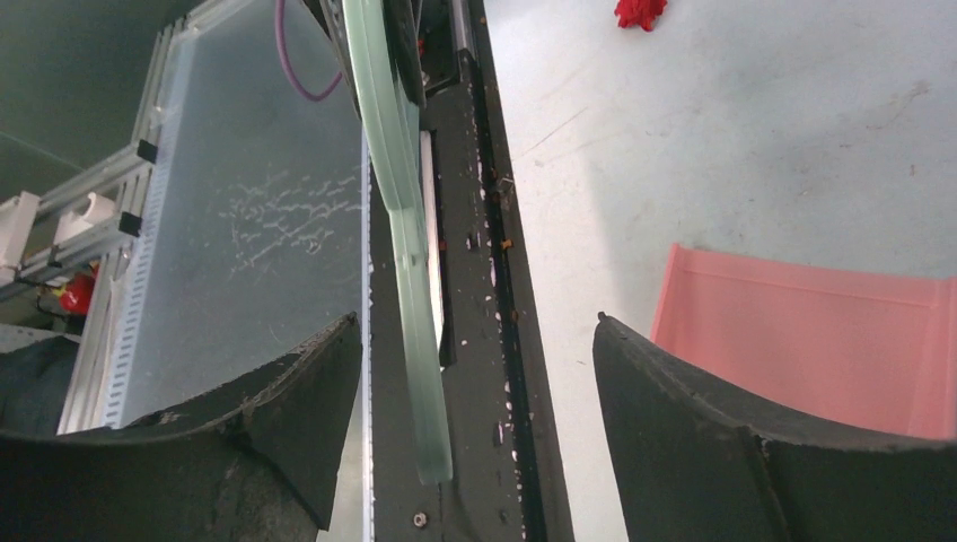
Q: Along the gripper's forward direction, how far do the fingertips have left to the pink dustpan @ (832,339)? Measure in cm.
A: 6.0 cm.
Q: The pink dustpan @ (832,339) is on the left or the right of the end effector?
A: Right.
